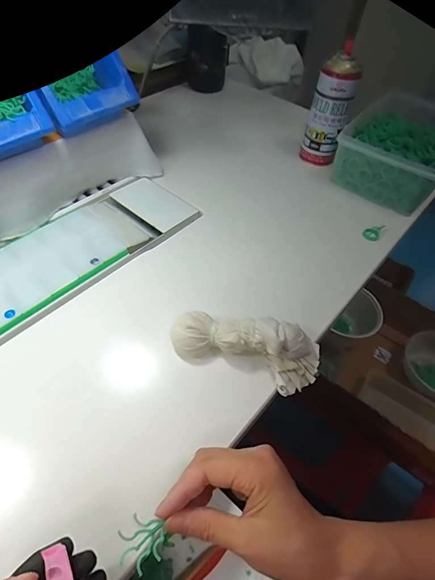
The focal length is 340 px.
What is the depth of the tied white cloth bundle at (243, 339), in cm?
36.5
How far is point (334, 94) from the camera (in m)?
0.56
